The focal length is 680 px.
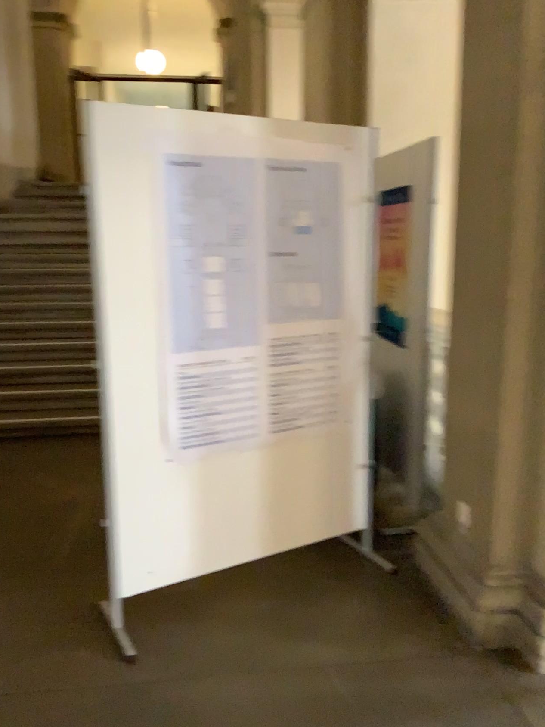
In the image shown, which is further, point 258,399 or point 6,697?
point 258,399

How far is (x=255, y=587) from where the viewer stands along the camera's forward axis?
2928 millimetres

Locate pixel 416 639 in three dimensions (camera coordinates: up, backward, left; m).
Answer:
(-1.04, -2.56, -0.54)

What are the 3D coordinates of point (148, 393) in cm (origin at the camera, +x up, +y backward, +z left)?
(-11, -255, 46)

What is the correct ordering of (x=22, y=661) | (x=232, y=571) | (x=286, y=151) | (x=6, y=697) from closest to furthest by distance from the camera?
(x=6, y=697)
(x=22, y=661)
(x=286, y=151)
(x=232, y=571)

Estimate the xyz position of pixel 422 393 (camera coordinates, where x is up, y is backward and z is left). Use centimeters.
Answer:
(-16, -359, -79)

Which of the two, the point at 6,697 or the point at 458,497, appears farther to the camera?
the point at 458,497

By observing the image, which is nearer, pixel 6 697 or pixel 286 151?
pixel 6 697

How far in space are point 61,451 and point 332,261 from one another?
2.95m

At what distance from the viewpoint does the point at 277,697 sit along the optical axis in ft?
7.32

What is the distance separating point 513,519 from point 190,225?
1617 mm

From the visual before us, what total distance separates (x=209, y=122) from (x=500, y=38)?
107cm

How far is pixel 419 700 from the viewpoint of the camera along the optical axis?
86.9 inches

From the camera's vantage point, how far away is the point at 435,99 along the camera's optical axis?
4576mm

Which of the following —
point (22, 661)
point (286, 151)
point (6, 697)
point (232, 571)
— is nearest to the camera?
point (6, 697)

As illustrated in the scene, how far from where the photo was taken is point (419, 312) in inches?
138

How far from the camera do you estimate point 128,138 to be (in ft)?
7.81

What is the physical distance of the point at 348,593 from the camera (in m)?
2.89

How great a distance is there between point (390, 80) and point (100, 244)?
306cm

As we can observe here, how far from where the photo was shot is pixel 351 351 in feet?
9.80

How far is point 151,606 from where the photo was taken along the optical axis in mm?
2769

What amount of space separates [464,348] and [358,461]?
0.73m

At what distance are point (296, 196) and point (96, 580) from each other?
1860mm
